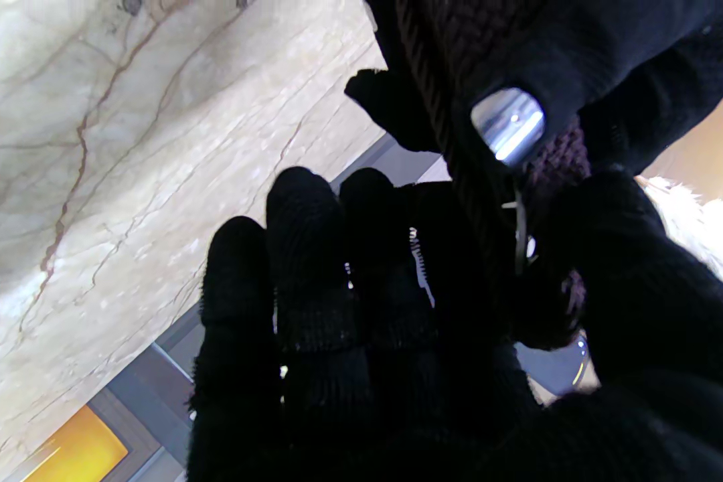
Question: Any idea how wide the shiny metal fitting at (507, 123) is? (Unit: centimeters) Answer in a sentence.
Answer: The span of the shiny metal fitting at (507, 123) from edge to edge is 1.3 centimeters.

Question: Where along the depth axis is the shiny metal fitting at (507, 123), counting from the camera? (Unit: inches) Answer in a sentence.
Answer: From the lens, the shiny metal fitting at (507, 123) is about 3.0 inches away.

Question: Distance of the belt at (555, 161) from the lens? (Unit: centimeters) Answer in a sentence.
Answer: Seen from the camera, the belt at (555, 161) lies at a depth of 8.9 centimeters.

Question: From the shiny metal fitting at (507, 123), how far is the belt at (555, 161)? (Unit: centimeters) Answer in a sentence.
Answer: The belt at (555, 161) lies at a distance from the shiny metal fitting at (507, 123) of about 2.0 centimeters.

